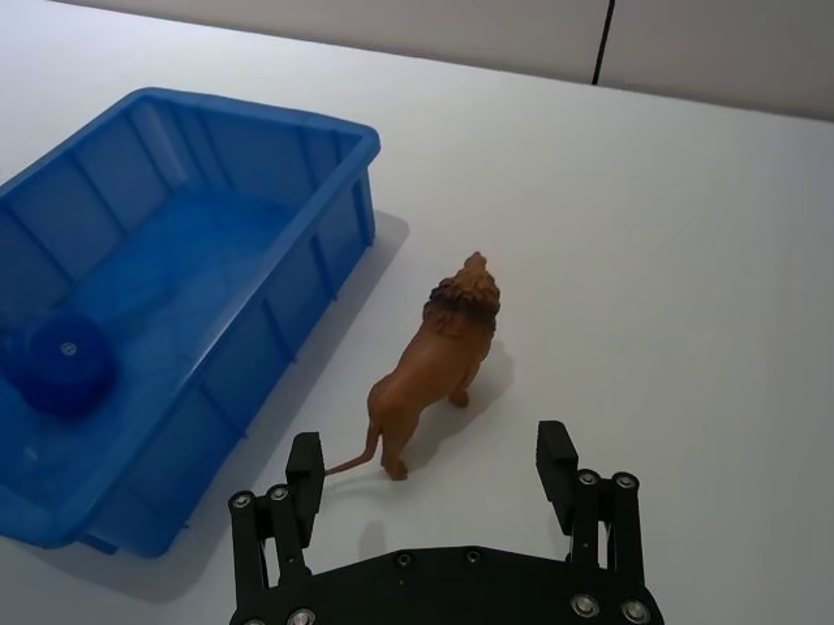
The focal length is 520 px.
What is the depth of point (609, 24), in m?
0.413
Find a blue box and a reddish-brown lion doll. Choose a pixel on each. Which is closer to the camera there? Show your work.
Blue box: at (262, 110), depth ≈ 31.2 cm
Reddish-brown lion doll: at (430, 366), depth ≈ 22.3 cm
Compare the depths: 22.3 < 31.2
Closer to the camera: reddish-brown lion doll
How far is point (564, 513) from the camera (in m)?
0.148
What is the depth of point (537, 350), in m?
0.282
